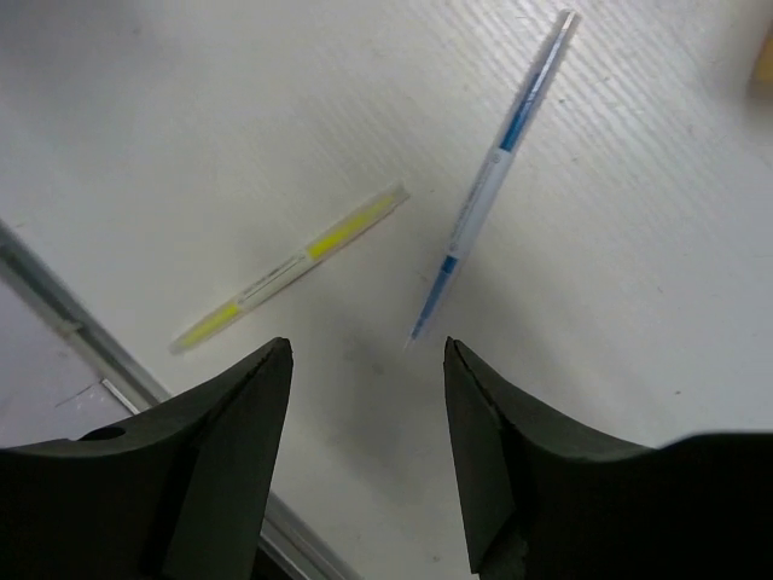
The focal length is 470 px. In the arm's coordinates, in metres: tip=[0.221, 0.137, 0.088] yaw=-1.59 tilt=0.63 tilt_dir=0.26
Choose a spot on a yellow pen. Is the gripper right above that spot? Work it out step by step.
Yellow pen: at (368, 214)
Going straight down, the gripper lands at: (406, 287)
Error right in the picture: about -0.017 m
Error up in the picture: about 0.034 m
Picture right, in the arm's axes = (cos(yaw), sin(yaw)) = (cos(-1.59), sin(-1.59)) = (-0.019, -1.000)
Picture up, in the arm's axes = (-sin(yaw), cos(yaw)) = (1.000, -0.019)
Move = error right * picture right + error up * picture up = -0.017 * (-0.019, -1.000) + 0.034 * (1.000, -0.019) = (0.034, 0.016) m
Goal = tip + move = (0.221, 0.137) + (0.034, 0.016) = (0.255, 0.153) m
Distance to move = sqrt(0.034^2 + 0.016^2) = 0.038 m
Lined up (within 0.02 m)? 0.038 >= 0.02, so no
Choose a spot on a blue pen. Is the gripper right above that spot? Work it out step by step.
Blue pen: at (492, 174)
Going straight down, the gripper lands at: (406, 287)
Error right in the picture: about 0.036 m
Error up in the picture: about 0.052 m
Picture right, in the arm's axes = (cos(yaw), sin(yaw)) = (cos(-1.59), sin(-1.59)) = (-0.019, -1.000)
Picture up, in the arm's axes = (-sin(yaw), cos(yaw)) = (1.000, -0.019)
Move = error right * picture right + error up * picture up = 0.036 * (-0.019, -1.000) + 0.052 * (1.000, -0.019) = (0.051, -0.037) m
Goal = tip + move = (0.221, 0.137) + (0.051, -0.037) = (0.272, 0.100) m
Distance to move = sqrt(0.051^2 + (-0.037)^2) = 0.063 m
Lined up (within 0.02 m)? 0.063 >= 0.02, so no
